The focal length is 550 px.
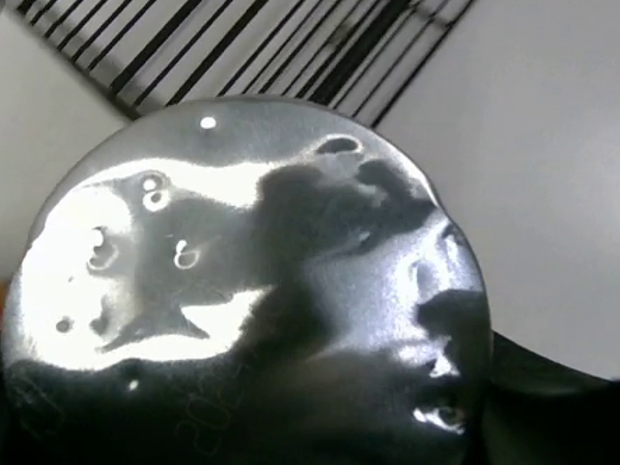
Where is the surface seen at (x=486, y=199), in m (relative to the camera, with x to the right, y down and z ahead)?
(0.133, -0.025, 0.418)

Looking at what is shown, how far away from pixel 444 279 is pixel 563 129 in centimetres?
41.0

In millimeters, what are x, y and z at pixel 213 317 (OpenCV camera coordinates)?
(-11, 10, 63)

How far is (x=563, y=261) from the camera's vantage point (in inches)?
15.98

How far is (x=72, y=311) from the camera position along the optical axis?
0.063 m

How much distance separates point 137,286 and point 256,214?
0.053 feet

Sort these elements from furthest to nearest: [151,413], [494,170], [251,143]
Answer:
[494,170], [251,143], [151,413]

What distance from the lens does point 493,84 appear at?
43.6cm

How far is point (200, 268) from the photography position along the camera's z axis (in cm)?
6.3

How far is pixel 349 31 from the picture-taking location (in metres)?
0.452

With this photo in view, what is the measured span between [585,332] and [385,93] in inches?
9.07

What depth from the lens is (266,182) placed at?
0.065 meters

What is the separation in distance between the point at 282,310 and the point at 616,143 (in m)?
0.436

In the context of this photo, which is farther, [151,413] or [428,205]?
[428,205]

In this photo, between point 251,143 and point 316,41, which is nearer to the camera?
point 251,143

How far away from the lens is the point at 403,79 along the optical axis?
0.441 m

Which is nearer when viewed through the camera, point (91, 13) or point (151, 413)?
point (151, 413)

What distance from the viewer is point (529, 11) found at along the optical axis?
44.7cm

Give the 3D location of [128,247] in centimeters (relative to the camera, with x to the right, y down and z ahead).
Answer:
(-2.1, 0.2, 6.4)

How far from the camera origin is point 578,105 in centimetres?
42.9

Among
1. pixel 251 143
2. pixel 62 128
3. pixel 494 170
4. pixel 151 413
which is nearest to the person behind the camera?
pixel 151 413

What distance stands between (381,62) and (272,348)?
1.363ft
